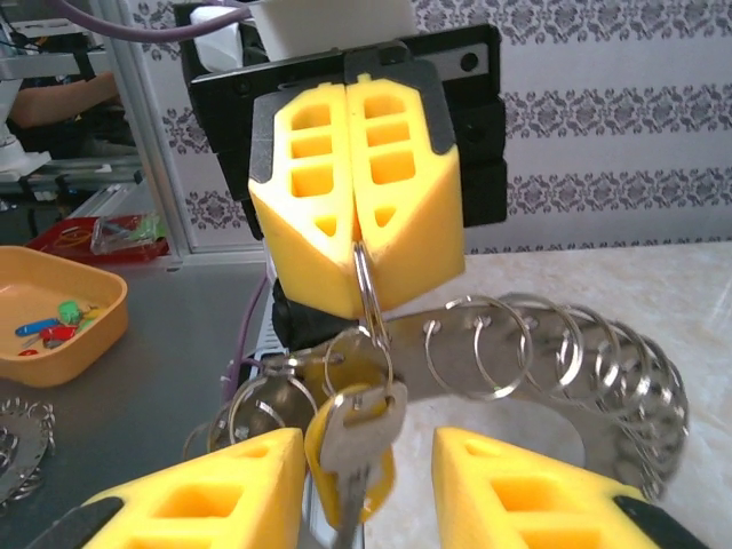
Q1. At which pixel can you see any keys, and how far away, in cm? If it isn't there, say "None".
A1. (357,442), 10.2 centimeters

